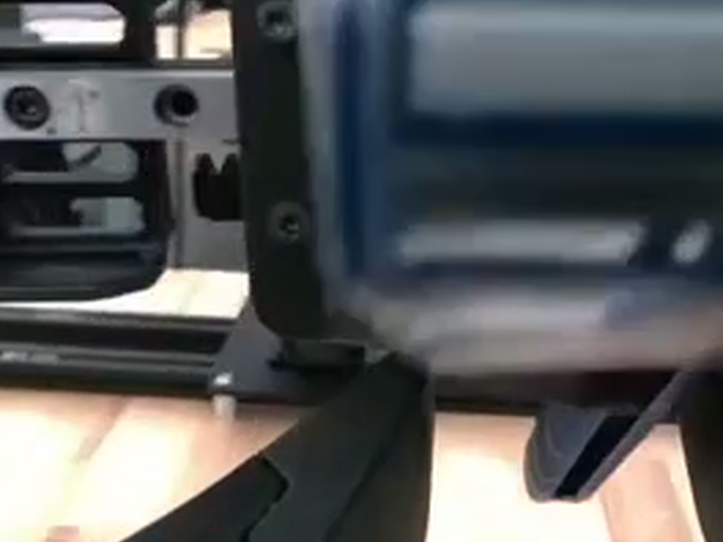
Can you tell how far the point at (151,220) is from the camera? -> around 14.2cm
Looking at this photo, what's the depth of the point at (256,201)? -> around 11.6cm
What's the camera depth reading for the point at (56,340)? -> around 60.4cm
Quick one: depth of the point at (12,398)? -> around 56.6cm
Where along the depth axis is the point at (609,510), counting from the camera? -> around 47.2cm
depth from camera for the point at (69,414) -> around 55.1cm
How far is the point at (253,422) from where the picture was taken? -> around 54.2cm
